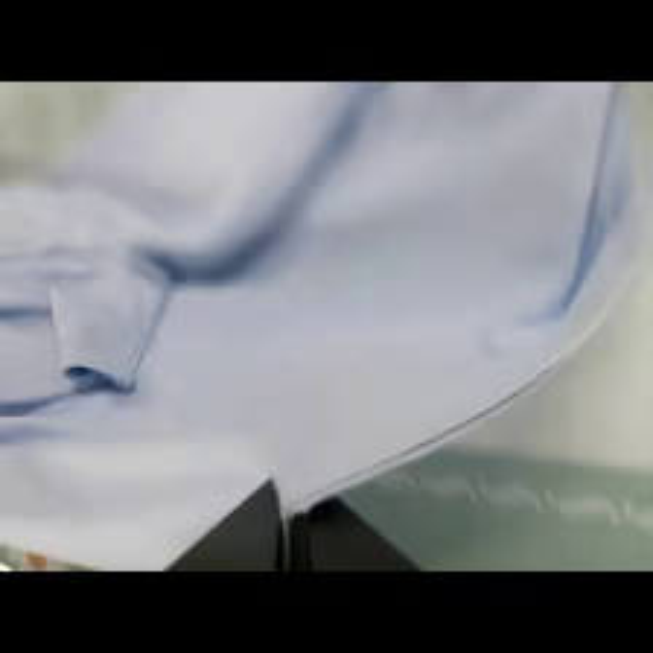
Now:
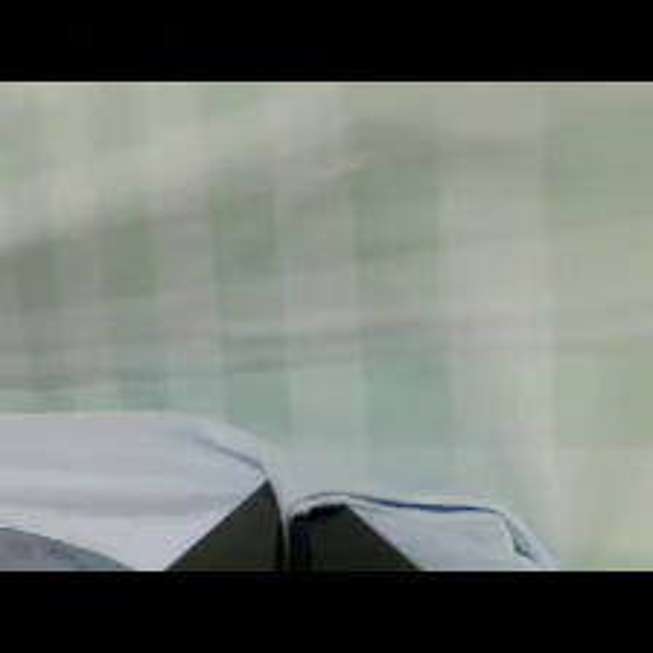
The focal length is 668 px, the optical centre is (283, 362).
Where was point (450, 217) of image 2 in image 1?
out of view
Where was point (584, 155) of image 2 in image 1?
out of view
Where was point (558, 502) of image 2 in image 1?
out of view
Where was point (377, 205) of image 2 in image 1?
out of view
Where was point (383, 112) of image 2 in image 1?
out of view
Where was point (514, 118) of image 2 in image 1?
out of view
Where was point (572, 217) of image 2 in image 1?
out of view
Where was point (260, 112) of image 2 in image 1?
out of view
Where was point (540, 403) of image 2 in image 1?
out of view
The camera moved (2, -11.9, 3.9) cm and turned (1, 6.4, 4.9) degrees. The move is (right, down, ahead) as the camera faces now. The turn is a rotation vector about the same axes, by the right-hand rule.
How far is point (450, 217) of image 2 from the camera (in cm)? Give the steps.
Match in image 1: out of view, so can't triangulate
Estimated depth: about 26.9 cm
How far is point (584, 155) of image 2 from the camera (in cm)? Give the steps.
Match in image 1: out of view, so can't triangulate
Estimated depth: about 24.1 cm
